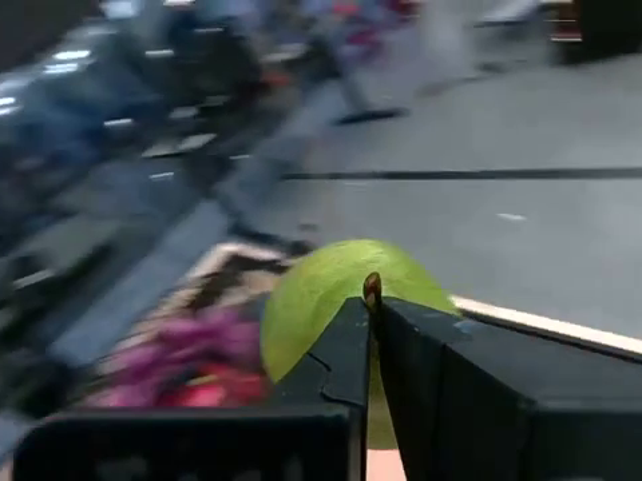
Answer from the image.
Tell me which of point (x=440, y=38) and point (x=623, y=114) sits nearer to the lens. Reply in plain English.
Point (x=623, y=114) is nearer.
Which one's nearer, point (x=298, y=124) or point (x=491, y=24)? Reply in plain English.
Point (x=491, y=24) is closest.
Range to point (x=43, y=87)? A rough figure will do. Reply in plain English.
Approximately 2.8 m.
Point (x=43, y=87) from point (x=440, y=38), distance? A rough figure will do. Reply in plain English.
Best guess: 3.1 m.
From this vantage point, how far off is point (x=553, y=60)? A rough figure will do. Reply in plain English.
2.6 m or so.
